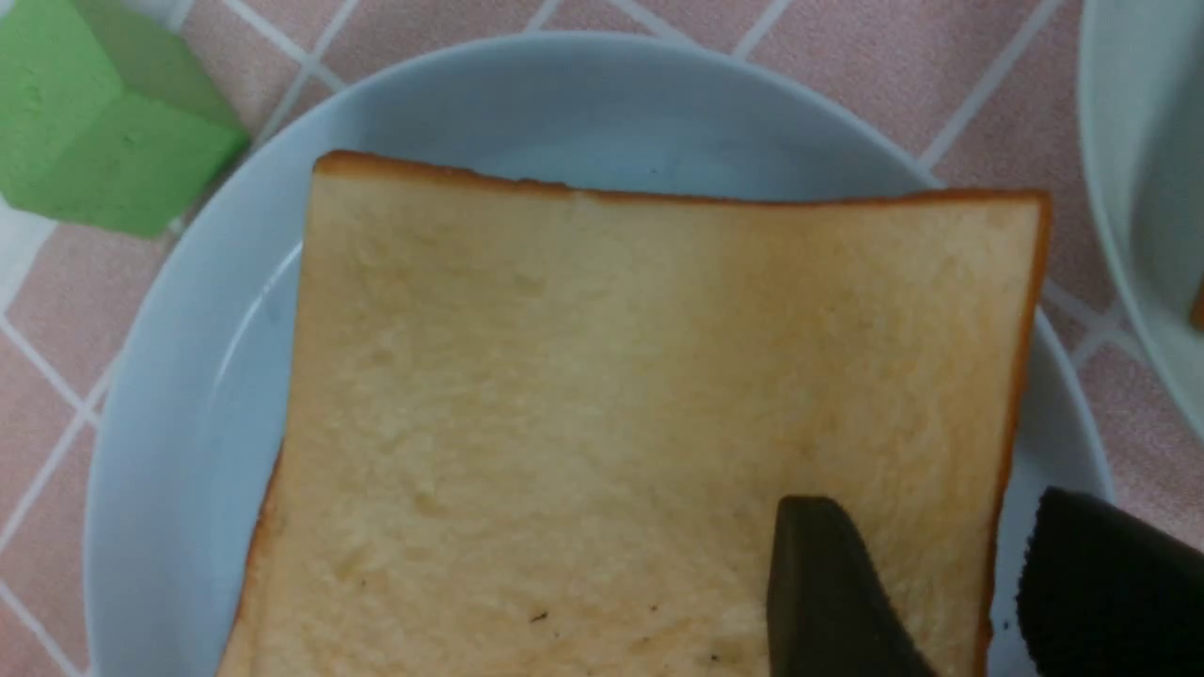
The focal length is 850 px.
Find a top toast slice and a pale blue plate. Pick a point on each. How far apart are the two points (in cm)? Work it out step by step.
Top toast slice: at (611, 376), depth ≈ 13.1 cm
Pale blue plate: at (187, 422), depth ≈ 18.3 cm
Difference in the image plane ≈ 9.1 cm
Depth difference = 18.3 - 13.1 = 5.2 cm
Straight-line distance = √(difference in the image plane² + depth difference²) = √(9.1² + 5.2²) = 10.5 cm
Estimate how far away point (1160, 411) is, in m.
0.145
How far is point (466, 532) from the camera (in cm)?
13.5
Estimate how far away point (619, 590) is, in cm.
12.9
